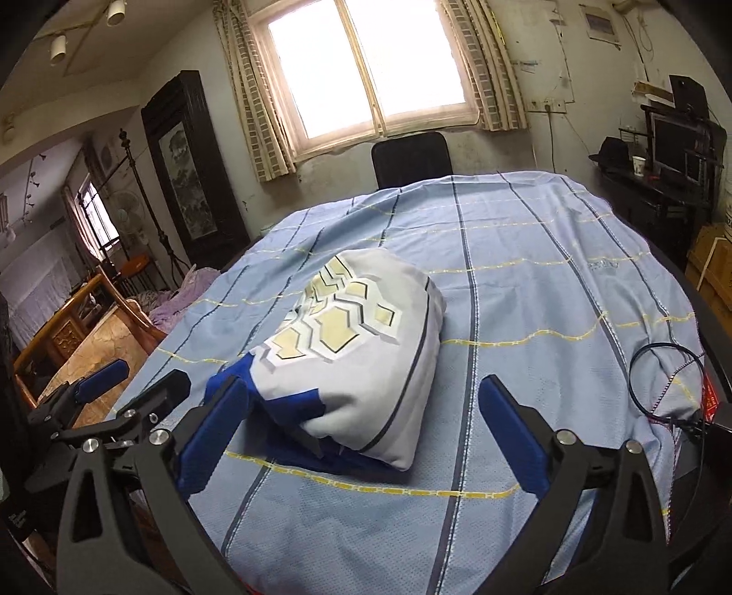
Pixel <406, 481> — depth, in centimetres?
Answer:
18.4
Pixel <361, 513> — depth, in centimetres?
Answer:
16.8
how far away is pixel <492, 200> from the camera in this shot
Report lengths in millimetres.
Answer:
594
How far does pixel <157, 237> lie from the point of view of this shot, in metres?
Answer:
1.967
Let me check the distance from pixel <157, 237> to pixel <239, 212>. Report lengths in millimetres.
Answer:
933
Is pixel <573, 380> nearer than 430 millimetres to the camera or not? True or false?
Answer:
True.
